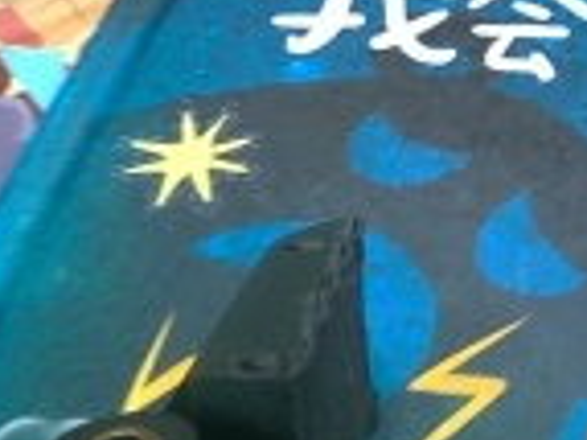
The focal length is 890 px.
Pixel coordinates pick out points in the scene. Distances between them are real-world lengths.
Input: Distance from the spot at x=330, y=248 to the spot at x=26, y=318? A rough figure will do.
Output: 5 centimeters
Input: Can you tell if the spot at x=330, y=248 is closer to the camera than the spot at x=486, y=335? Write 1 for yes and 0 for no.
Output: 1
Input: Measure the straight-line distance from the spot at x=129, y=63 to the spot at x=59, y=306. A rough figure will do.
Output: 4 centimeters
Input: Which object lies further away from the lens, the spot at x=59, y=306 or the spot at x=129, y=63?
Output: the spot at x=129, y=63
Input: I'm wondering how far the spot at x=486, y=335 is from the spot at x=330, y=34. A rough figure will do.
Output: 6 centimeters
